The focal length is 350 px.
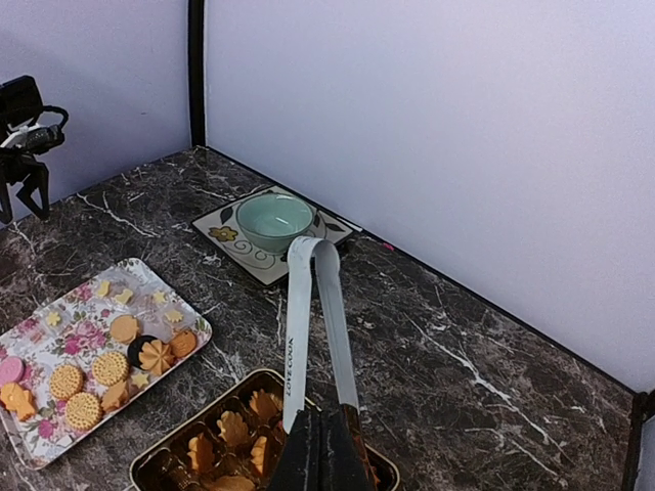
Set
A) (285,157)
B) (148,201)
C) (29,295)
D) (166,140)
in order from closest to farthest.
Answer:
(29,295) < (148,201) < (285,157) < (166,140)

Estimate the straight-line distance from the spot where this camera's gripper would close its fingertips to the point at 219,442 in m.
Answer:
0.252

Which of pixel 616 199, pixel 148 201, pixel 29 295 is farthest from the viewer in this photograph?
pixel 148 201

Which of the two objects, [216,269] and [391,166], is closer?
[216,269]

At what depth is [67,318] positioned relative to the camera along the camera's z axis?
15.67 inches

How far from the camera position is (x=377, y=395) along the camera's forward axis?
0.387 metres

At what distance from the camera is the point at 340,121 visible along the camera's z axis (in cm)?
60.4

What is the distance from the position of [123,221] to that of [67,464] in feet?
1.462

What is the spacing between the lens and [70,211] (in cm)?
59.7

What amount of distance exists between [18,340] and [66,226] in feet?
0.905

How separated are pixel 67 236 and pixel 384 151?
1.953ft

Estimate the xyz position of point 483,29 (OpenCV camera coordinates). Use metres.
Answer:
(0.225, -0.295, 0.377)

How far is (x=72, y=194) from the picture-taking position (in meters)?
0.642

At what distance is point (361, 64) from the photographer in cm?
52.5

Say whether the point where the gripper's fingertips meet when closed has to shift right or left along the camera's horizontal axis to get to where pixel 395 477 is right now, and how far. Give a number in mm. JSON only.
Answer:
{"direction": "right", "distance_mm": 70}

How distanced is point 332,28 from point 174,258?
0.469 metres

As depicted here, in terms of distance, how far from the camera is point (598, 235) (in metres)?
0.387

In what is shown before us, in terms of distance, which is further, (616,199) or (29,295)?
(29,295)

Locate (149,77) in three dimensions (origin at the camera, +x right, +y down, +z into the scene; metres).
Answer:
(-0.403, -0.407, 0.710)

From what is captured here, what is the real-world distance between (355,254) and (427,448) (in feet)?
1.101

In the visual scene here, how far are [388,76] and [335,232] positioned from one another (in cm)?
27.8

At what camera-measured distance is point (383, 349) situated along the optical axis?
442mm

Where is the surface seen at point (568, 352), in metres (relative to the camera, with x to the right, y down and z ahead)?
(0.409, 0.173, 0.454)

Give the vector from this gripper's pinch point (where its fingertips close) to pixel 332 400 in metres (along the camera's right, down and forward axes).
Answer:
(0.016, 0.125, 0.284)

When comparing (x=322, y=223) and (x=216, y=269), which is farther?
(x=322, y=223)

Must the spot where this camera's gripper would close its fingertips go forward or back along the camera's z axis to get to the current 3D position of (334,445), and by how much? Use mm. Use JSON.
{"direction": "back", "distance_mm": 21}

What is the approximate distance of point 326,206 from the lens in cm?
71.2
